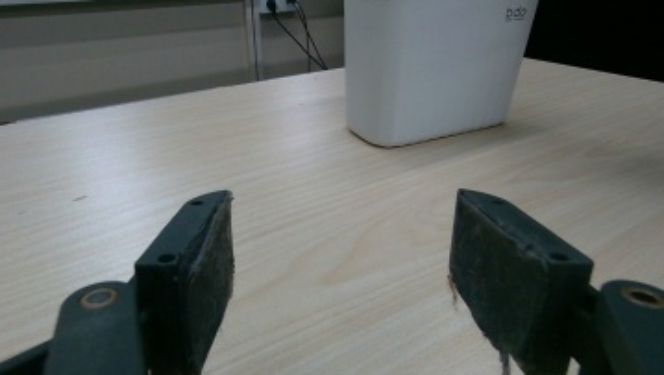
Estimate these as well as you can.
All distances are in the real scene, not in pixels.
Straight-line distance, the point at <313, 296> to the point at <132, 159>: twenty centimetres.
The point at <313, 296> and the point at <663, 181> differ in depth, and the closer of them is the point at <313, 296>.
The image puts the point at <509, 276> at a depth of eight centimetres.
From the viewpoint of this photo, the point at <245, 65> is one hundred sixty-one centimetres away.
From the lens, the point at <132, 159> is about thirty centimetres away.
